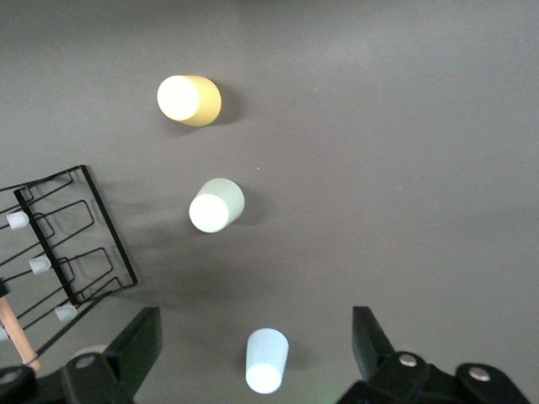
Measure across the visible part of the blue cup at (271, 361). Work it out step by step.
Physical span ≈ 7.0 cm
Edges: (246, 360), (286, 362)
Span in pixels = √((286 - 246)² + (362 - 360)²) = 40 px
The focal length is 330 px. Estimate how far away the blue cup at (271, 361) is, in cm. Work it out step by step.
Distance from the camera = focal length · physical span / span in pixels = 330 · 7.0 / 40 = 57.8 cm
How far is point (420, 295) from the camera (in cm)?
56.0
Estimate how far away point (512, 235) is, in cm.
52.6
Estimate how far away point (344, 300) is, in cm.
57.1
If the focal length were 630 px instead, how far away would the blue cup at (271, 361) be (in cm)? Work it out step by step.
Distance from the camera = focal length · physical span / span in pixels = 630 · 7.0 / 40 = 110.2 cm
